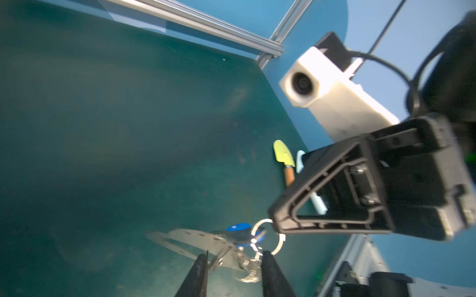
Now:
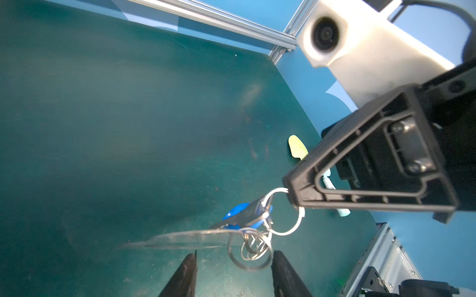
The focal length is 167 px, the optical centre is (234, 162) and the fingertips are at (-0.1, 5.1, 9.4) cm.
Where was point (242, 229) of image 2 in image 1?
[235, 245]
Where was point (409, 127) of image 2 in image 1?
[362, 170]
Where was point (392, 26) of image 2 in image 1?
[353, 85]
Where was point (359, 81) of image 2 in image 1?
[331, 119]
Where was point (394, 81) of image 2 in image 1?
[356, 124]
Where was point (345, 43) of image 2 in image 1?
[318, 95]
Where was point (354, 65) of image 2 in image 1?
[326, 107]
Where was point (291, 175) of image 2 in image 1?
[274, 208]
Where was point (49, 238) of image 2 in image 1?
[38, 250]
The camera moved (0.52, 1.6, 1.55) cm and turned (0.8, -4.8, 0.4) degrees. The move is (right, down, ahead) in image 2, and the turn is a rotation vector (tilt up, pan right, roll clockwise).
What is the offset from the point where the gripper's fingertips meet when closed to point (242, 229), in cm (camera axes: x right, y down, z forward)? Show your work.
Same point in image 1: (235, 245)
Lens distortion: small, but non-square pixels can throw off triangulation
Estimated depth ≈ 9.2 cm
Right of the camera ≈ 0.4 cm
Down from the camera ≈ 3.4 cm
Offset = (right, down, depth) - fingertips = (0.4, 3.4, 9.2) - (-0.1, 5.1, 9.4) = (0.5, -1.7, -0.2) cm
Would the fingertips close on that exact spot? maybe
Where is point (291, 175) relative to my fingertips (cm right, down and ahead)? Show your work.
Same point in image 1: (274, 208)
Lens distortion: small, but non-square pixels can throw off triangulation
Estimated depth ≈ 9.2 cm
Right of the camera = (x - centre x) × depth / focal length = (291 - 234) × 9.2 / 167 = 3.1 cm
Down from the camera = (y - centre y) × depth / focal length = (175 - 162) × 9.2 / 167 = 0.7 cm
Offset = (right, down, depth) - fingertips = (3.1, 0.7, 9.2) - (-0.1, 5.1, 9.4) = (3.2, -4.4, -0.2) cm
Would the fingertips close on that exact spot? no
